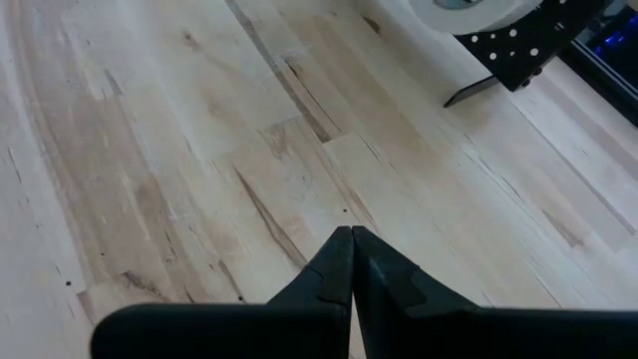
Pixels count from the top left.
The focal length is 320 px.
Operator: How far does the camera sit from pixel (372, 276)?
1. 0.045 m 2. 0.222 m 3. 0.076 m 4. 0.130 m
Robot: 3
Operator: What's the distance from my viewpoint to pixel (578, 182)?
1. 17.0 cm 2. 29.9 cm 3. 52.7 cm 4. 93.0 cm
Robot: 2
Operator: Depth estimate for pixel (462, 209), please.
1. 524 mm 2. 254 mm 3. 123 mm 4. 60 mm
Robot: 2
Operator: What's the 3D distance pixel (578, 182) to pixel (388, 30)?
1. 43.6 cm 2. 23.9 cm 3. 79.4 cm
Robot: 2
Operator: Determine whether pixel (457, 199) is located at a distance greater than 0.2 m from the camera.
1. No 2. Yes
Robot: 2
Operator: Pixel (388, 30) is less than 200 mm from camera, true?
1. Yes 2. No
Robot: 2
